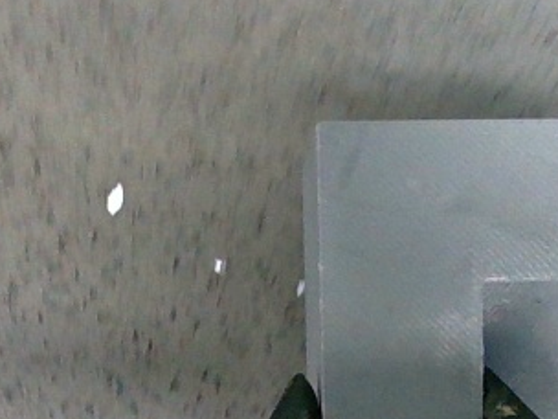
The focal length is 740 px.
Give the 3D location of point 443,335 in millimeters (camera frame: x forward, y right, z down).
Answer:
(87, 20, 15)

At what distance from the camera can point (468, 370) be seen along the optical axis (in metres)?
0.087

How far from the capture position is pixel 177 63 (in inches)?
8.43

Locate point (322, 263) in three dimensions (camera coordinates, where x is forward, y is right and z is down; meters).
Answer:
(0.089, 0.005, 0.007)

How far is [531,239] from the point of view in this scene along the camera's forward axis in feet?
0.287

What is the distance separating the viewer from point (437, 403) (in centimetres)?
8.6

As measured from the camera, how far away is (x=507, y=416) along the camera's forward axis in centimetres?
8.3

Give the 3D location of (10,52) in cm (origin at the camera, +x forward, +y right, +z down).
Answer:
(21.0, -7.4, -4.3)

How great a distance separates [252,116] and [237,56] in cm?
1.8

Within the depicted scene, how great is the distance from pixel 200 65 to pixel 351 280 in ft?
0.456

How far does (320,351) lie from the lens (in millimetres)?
90

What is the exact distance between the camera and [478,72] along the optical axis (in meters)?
0.222

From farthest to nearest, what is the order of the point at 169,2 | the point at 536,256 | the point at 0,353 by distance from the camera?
the point at 169,2, the point at 0,353, the point at 536,256

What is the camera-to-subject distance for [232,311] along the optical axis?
0.204m

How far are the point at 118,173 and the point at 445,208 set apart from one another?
0.444ft

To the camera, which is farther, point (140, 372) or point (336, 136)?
point (140, 372)

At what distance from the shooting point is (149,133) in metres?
0.210

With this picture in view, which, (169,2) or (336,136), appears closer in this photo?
(336,136)

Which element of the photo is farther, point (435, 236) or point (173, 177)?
point (173, 177)

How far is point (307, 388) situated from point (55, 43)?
0.504 ft

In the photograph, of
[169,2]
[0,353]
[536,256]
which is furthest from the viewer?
[169,2]

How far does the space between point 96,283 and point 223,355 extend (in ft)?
0.130
